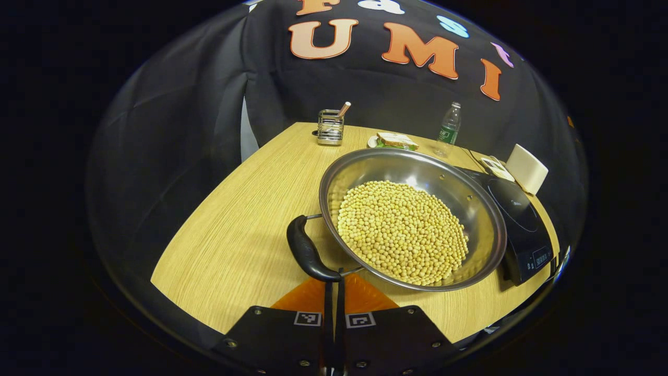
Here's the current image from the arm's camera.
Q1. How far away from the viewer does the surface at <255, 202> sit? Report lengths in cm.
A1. about 25.6 centimetres

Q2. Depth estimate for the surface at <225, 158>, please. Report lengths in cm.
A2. about 62.1 centimetres

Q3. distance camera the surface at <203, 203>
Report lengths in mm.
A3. about 238 millimetres

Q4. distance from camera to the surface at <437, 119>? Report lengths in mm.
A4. about 618 millimetres

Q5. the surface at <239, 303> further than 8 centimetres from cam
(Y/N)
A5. Y

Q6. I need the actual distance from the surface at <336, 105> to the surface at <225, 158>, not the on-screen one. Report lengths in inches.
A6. about 22.7 inches

